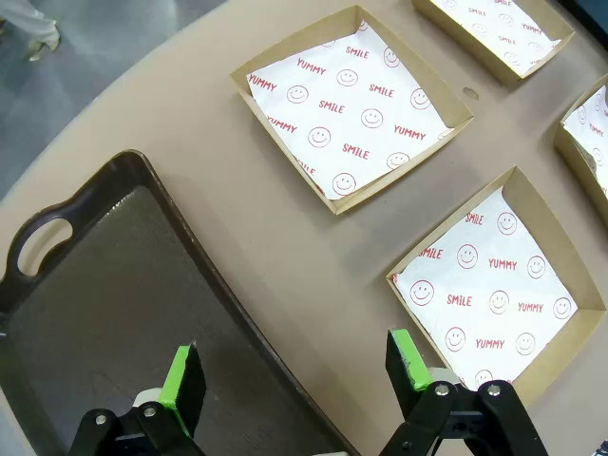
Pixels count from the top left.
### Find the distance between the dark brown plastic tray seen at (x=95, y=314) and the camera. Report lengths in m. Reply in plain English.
Measured from the camera, the dark brown plastic tray seen at (x=95, y=314) is 0.257 m away.

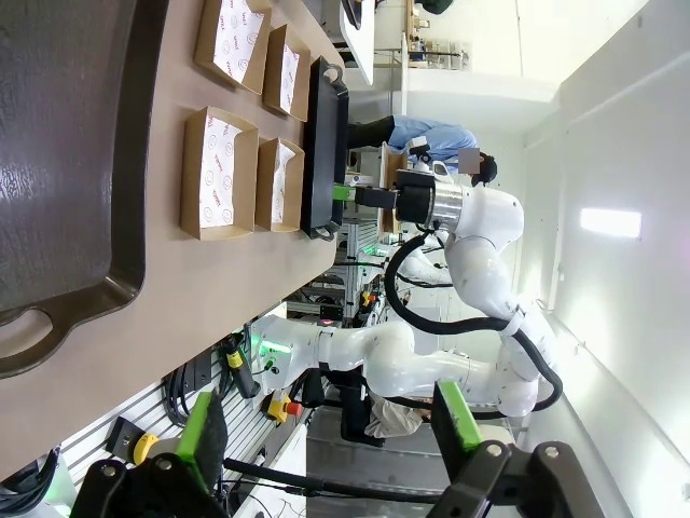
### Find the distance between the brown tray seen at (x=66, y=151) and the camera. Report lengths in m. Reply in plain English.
Measured from the camera, the brown tray seen at (x=66, y=151) is 0.237 m away.

